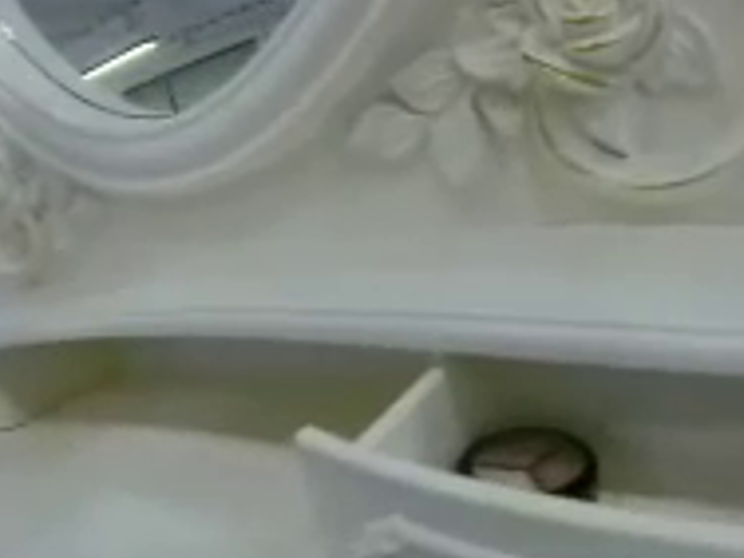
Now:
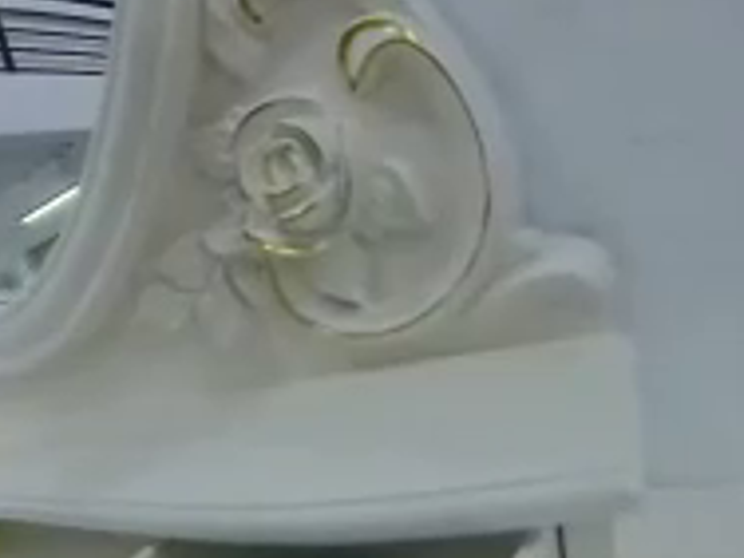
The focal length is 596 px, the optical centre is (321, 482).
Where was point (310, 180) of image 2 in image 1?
[613, 13]
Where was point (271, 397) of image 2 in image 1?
[507, 239]
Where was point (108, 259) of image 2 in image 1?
[332, 68]
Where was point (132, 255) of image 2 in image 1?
[363, 68]
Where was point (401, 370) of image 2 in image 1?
[661, 228]
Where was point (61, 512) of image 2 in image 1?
[308, 324]
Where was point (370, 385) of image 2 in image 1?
[631, 238]
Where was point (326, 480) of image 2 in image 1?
[682, 310]
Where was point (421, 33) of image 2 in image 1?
out of view
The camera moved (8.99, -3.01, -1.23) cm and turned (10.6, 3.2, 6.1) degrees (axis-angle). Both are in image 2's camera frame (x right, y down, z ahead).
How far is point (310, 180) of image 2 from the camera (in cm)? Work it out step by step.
Same point in image 1: (613, 13)
Lens distortion: too large to triangulate
Depth: about 23.6 cm
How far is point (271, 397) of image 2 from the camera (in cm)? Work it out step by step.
Same point in image 1: (507, 239)
Lens distortion: too large to triangulate
Depth: about 30.7 cm
